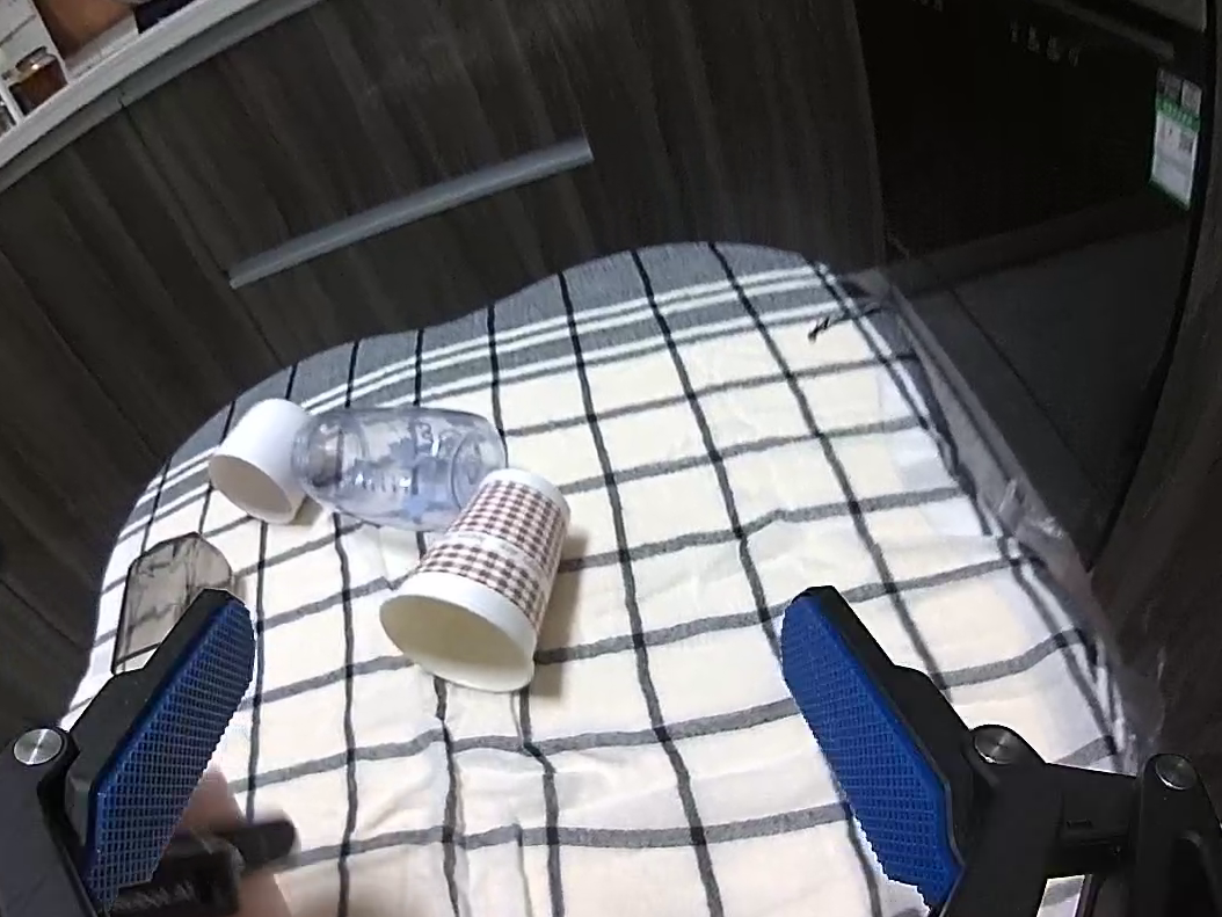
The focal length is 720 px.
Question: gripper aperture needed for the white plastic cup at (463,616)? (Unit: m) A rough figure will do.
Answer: ~0.06 metres.

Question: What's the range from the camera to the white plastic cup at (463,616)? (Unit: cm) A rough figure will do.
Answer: ~29 centimetres.

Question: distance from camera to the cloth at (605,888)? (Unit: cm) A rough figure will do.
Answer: ~23 centimetres.

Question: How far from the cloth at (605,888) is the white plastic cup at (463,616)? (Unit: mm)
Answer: ~130 millimetres.

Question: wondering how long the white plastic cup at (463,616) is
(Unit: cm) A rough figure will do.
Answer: ~11 centimetres.

